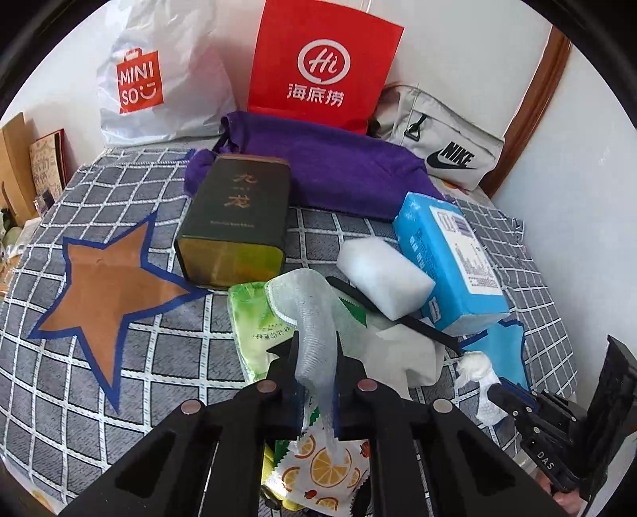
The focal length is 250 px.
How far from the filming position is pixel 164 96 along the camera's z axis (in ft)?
0.73

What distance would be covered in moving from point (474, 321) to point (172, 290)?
0.888 ft

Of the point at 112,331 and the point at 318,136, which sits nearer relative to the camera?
the point at 112,331

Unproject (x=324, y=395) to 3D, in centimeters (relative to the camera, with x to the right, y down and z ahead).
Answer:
(0.4, 4.8, 9.0)

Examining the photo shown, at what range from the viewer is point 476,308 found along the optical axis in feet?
0.59

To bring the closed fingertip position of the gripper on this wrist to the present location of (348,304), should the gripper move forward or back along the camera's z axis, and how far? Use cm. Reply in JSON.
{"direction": "forward", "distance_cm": 5.5}

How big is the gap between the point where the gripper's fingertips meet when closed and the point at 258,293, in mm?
61

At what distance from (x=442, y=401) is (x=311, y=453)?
0.284 ft

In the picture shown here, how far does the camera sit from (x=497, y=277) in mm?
296

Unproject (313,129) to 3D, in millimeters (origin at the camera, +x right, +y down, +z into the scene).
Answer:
(-2, -259, 376)

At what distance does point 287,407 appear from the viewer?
74 mm

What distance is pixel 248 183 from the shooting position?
0.616 feet

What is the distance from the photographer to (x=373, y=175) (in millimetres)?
362

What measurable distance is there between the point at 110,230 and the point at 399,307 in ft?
0.98

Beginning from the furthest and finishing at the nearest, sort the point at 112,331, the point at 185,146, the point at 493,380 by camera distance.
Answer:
the point at 185,146 → the point at 493,380 → the point at 112,331

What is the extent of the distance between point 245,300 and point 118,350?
115 mm

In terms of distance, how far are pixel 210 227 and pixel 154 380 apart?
117 mm

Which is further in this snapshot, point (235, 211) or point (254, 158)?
point (254, 158)

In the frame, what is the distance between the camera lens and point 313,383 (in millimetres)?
86

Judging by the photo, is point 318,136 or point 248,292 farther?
point 318,136

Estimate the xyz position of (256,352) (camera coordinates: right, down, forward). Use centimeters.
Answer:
(-3.7, 4.9, 14.9)

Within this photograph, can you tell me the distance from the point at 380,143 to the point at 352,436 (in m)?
0.46

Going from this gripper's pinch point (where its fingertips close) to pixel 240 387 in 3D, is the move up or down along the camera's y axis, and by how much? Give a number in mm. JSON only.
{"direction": "down", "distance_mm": 43}

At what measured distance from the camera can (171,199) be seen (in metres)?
0.24

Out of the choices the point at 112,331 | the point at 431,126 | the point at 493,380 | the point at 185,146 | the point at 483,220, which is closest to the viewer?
the point at 112,331

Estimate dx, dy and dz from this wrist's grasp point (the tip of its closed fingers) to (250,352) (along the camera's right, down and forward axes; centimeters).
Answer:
(-4.1, 1.4, 1.7)

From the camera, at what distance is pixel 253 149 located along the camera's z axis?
0.33 m
